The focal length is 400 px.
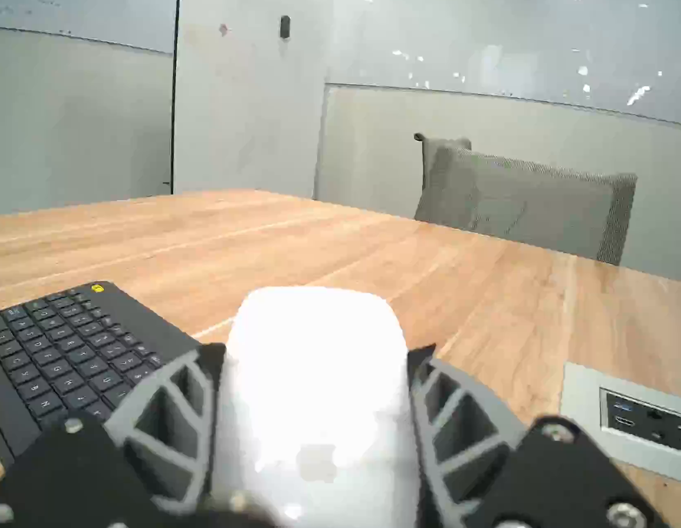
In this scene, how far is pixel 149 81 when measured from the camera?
193.7cm

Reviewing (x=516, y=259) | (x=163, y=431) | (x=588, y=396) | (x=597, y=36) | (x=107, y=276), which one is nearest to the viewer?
(x=163, y=431)

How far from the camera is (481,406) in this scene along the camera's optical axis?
0.089 m

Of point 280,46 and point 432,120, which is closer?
point 280,46

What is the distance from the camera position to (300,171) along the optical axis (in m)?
2.769

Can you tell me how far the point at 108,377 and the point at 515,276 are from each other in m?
0.539

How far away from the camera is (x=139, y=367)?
0.241 m

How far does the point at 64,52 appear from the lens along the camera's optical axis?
1534mm

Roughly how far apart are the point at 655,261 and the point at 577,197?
1794 millimetres

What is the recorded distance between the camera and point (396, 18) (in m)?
2.554

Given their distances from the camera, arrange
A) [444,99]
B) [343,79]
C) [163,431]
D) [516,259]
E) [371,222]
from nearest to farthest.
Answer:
[163,431], [516,259], [371,222], [444,99], [343,79]

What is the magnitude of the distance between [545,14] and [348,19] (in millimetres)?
1341

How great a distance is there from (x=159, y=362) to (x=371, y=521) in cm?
20.2

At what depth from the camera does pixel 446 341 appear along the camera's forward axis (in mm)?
375

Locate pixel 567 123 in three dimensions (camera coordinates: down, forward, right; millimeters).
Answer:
(-799, 2191, 1314)

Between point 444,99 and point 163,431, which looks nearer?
point 163,431

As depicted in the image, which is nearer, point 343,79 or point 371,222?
point 371,222

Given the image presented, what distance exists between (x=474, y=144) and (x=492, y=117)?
0.190 m

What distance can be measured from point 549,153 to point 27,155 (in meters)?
2.727

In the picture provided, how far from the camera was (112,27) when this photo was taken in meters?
1.679

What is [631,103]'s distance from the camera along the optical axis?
1992 mm

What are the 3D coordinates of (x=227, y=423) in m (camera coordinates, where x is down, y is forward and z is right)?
(0.041, 0.099, -0.028)

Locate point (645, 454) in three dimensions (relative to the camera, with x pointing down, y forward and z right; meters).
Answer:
(0.131, 0.245, 0.209)
